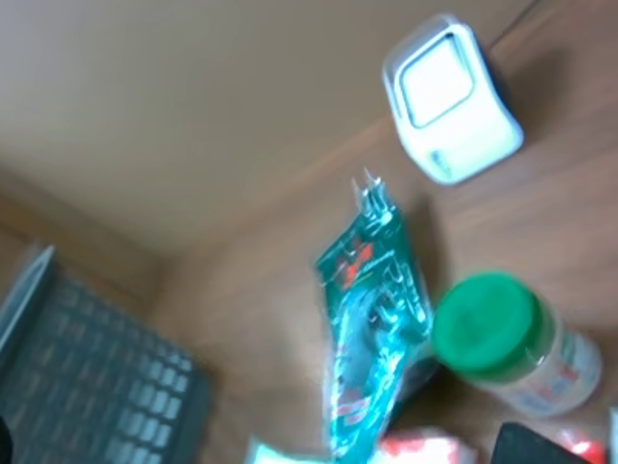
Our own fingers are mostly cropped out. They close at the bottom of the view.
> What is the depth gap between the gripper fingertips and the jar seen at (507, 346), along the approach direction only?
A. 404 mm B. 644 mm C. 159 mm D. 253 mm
C. 159 mm
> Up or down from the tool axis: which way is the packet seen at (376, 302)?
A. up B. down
B. down
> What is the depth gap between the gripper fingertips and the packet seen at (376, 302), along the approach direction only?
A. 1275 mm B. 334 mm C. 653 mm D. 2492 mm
B. 334 mm
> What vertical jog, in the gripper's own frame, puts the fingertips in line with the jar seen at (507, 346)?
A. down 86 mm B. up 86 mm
A. down 86 mm
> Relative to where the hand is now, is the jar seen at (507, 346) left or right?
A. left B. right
B. right
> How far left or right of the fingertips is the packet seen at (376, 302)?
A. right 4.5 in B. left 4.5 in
A. right 4.5 in
